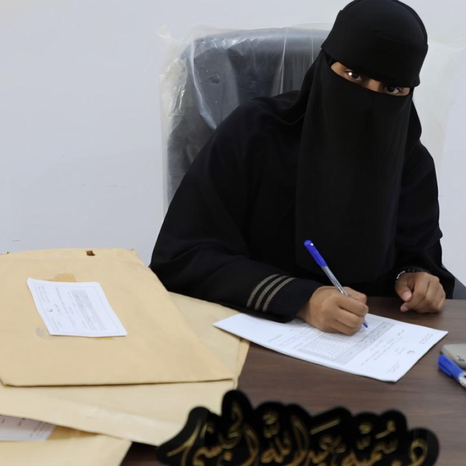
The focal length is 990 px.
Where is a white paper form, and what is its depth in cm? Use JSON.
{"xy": [341, 349], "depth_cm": 139.4}
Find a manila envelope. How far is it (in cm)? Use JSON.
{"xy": [79, 356], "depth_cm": 125.0}
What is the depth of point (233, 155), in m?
1.86
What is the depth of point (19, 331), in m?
1.28
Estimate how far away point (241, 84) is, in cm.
204.6
